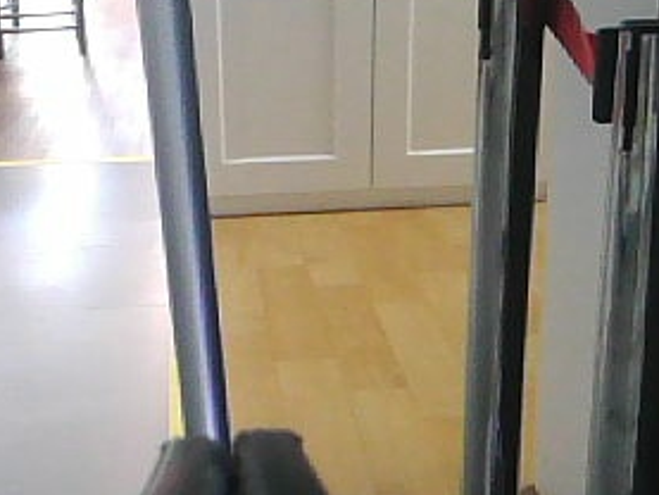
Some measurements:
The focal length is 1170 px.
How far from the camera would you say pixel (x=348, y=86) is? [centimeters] ~255.7 centimeters
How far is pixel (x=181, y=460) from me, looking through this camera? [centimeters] ~10.8 centimeters
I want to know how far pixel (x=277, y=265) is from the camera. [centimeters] ~241.8 centimeters
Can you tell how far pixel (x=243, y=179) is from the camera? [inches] ~102.2 inches
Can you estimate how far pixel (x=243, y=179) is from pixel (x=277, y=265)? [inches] ~10.7 inches
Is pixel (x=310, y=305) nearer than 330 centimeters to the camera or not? yes
